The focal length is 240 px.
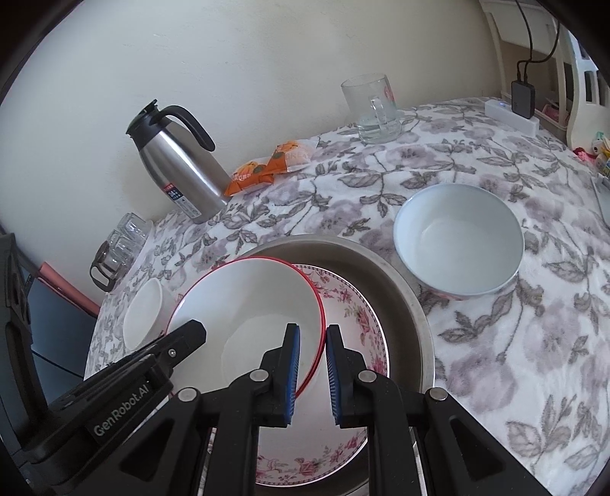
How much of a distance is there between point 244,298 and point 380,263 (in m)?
0.11

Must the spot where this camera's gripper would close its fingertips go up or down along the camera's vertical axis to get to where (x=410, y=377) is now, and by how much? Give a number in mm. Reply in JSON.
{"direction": "down", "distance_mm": 27}

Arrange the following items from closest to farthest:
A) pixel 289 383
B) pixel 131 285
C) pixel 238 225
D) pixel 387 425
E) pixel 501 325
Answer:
pixel 387 425 → pixel 289 383 → pixel 501 325 → pixel 238 225 → pixel 131 285

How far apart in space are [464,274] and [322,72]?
1.558 feet

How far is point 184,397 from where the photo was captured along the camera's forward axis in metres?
0.06

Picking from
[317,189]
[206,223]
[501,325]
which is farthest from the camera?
[206,223]

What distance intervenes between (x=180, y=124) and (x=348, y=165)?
1.191 feet

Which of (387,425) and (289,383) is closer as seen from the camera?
(387,425)

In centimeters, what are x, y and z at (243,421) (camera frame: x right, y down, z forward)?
(-1.9, 4.4, 5.6)

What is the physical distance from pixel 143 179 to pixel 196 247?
0.38 metres

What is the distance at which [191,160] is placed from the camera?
367 mm

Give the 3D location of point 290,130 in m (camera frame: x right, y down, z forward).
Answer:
(-0.044, -0.322, 0.476)

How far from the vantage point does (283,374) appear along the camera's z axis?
0.08m

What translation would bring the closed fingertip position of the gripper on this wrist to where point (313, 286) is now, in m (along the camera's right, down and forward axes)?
(0.001, -0.027, 0.007)

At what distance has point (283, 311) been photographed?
0.17 metres

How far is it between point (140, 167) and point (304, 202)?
540 millimetres

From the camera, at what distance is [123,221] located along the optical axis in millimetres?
556

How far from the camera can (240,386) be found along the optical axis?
0.234ft

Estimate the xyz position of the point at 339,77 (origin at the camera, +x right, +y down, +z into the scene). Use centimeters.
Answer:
(6.4, -41.0, 37.4)

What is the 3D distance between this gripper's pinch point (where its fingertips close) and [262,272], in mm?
62

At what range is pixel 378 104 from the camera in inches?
11.08

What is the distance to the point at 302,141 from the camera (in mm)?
388

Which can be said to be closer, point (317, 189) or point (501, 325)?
point (501, 325)

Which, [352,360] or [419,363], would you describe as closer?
[352,360]

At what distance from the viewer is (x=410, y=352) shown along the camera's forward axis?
127 millimetres

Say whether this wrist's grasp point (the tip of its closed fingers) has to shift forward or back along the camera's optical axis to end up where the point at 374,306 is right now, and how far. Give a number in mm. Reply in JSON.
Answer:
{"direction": "forward", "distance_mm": 25}

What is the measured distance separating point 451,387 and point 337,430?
0.09 meters
